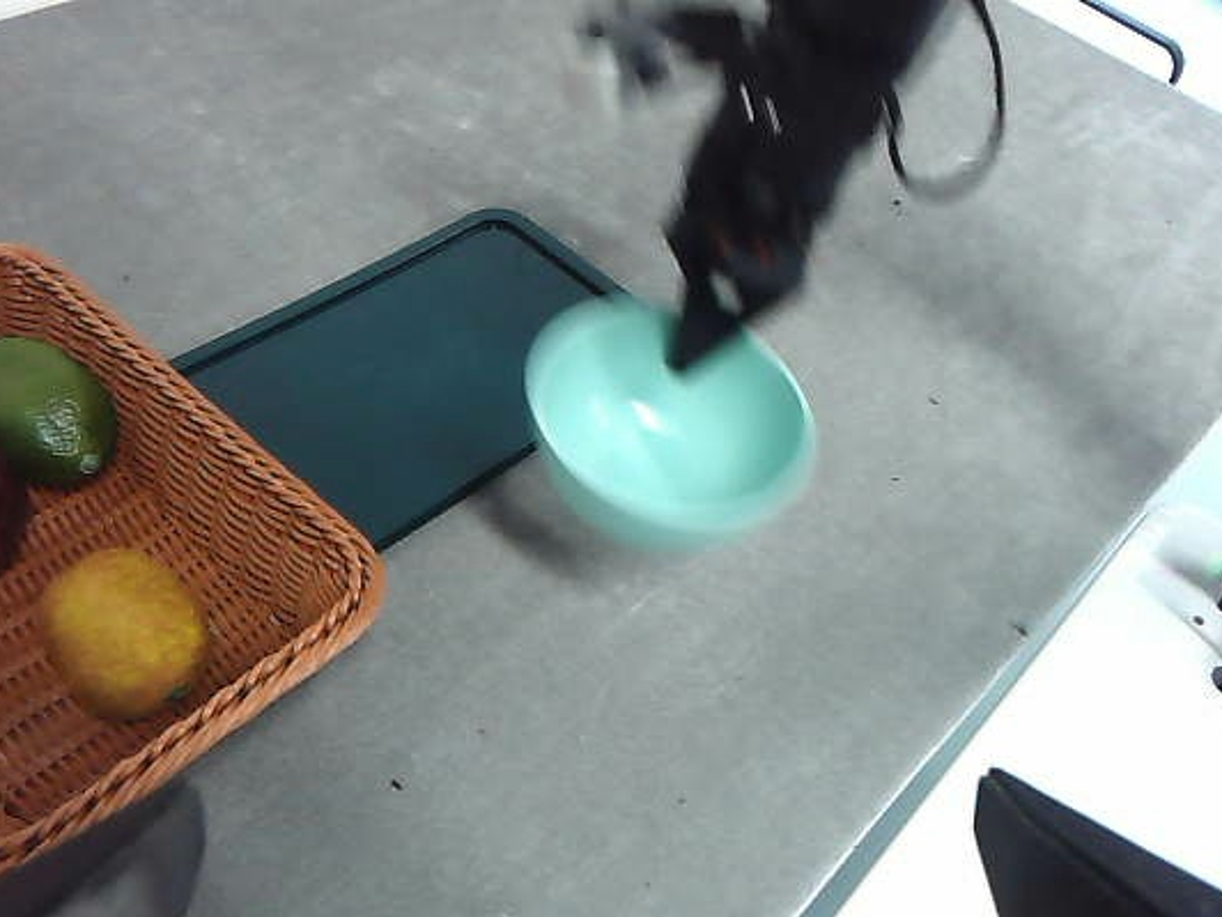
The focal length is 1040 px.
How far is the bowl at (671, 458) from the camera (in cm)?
46.4
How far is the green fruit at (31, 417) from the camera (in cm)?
44.3
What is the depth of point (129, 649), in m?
0.40
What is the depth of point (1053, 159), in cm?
80.8
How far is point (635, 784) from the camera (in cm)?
45.0
